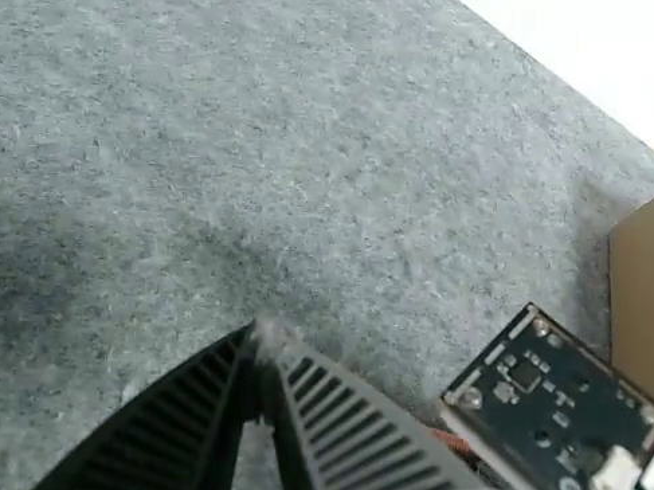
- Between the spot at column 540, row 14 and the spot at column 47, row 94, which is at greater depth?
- The spot at column 540, row 14
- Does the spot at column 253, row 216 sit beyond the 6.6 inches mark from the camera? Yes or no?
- Yes
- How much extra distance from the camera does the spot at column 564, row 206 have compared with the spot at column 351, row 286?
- 4.0 inches
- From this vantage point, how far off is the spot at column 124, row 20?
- 11.9 inches
